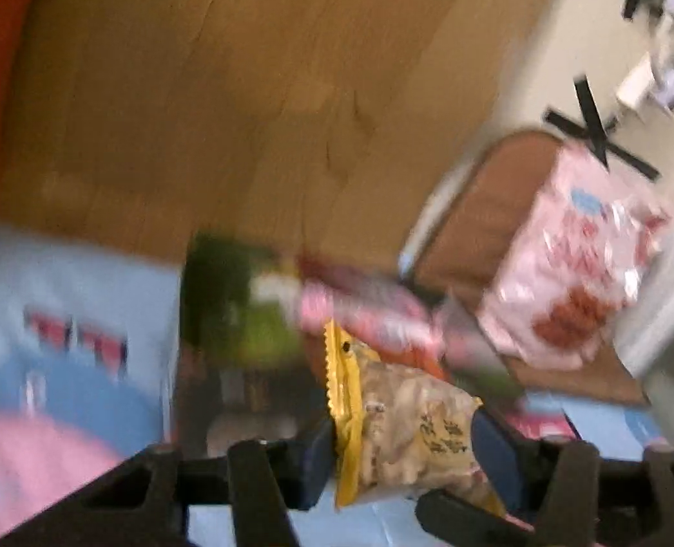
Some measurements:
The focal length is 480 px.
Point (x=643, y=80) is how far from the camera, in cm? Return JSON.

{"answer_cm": 38.9}

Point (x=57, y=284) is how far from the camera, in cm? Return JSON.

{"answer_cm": 30.0}

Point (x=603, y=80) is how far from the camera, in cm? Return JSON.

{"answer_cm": 42.0}

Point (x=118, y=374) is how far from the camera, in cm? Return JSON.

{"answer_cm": 26.0}

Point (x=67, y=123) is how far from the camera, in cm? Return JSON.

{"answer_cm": 33.3}

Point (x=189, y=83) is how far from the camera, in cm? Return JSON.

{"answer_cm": 34.3}

